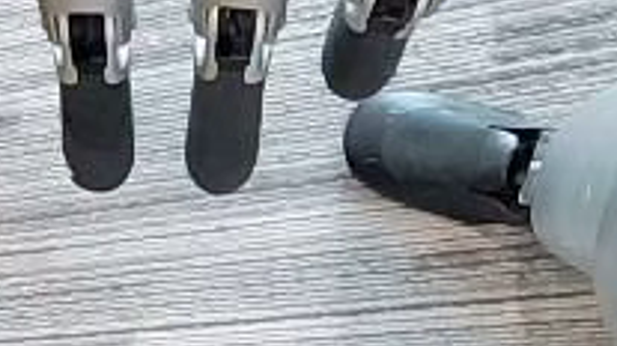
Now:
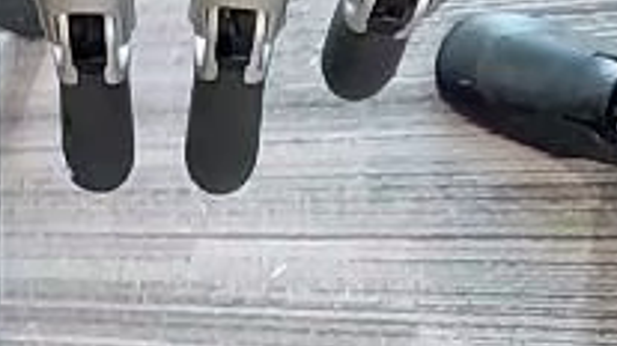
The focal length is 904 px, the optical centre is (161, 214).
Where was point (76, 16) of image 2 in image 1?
on the gripper
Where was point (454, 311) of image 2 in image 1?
out of view
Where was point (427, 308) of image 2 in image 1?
out of view
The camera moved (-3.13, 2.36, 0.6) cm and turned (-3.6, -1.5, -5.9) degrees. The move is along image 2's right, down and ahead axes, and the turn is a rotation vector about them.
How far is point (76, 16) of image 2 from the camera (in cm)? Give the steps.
In image 1: it moves with the camera, so can't triangulate
Depth by eye ≈ 13.7 cm
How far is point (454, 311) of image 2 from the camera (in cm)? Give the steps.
In image 1: out of view, so can't triangulate
Depth by eye ≈ 54.1 cm
